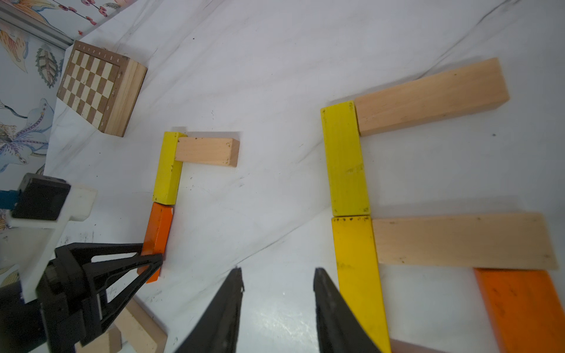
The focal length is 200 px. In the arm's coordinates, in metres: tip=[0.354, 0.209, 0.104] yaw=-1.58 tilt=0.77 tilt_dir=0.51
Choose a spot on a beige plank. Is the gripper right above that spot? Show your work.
Beige plank: pixel (206, 151)
Going straight down, the gripper lands at: (321, 250)
Gap right in the picture ≈ -0.126 m
Gap up in the picture ≈ 0.095 m
Picture right, in the arm's axes = (cos(yaw), sin(yaw)) = (cos(-1.58), sin(-1.58)) = (-0.009, -1.000)
Picture up, in the arm's axes = (-sin(yaw), cos(yaw)) = (1.000, -0.009)
Move = gap right * picture right + gap up * picture up = -0.126 * (-0.009, -1.000) + 0.095 * (1.000, -0.009) = (0.096, 0.125) m
Target = tip + move = (0.354, 0.209) + (0.096, 0.125) = (0.450, 0.334) m
Length of the move = sqrt(0.096^2 + 0.125^2) = 0.158 m
Lined up (within 0.02 m)? 0.158 >= 0.02, so no
